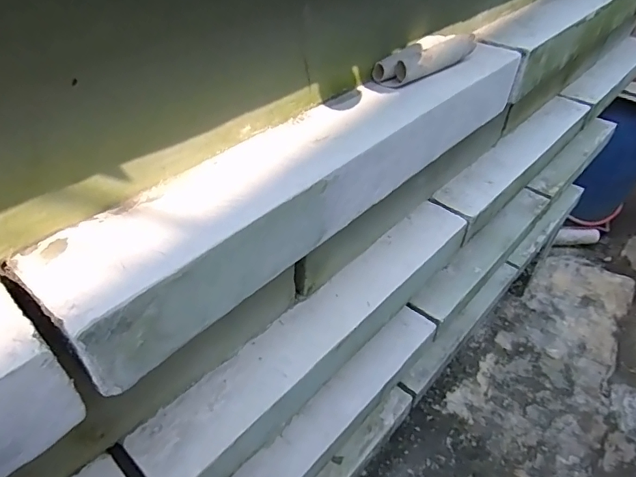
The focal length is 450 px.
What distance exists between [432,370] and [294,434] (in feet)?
1.85

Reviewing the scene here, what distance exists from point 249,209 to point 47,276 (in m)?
0.14

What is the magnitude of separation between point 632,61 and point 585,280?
1.14 meters

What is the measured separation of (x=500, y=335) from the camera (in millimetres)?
1937

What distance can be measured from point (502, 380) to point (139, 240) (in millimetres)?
1774

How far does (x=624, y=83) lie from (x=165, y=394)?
141.0cm

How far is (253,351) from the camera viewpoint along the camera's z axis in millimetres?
569

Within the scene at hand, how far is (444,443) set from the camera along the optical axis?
1.59m

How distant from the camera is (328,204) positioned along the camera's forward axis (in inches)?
15.60

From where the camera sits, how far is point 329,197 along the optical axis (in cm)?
39.2

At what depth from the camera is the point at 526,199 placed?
1.28m

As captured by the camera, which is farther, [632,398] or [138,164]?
[632,398]

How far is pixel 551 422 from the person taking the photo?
1663 mm

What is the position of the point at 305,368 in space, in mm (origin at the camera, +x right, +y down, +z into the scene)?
(-16, 160, 556)

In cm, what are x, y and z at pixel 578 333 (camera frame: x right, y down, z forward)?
(109.6, 40.1, 194.1)

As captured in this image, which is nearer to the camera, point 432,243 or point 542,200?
point 432,243

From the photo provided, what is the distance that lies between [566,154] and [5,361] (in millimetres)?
1517

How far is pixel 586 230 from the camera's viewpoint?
7.430 ft

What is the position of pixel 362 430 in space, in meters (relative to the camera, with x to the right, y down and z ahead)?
(0.104, 0.452, 1.068)

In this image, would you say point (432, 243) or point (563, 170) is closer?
point (432, 243)

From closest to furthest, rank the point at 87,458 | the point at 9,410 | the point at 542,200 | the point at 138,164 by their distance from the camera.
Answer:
the point at 9,410 → the point at 138,164 → the point at 87,458 → the point at 542,200

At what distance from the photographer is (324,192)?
0.38 metres

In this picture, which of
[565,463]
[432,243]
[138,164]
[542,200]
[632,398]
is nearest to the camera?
[138,164]
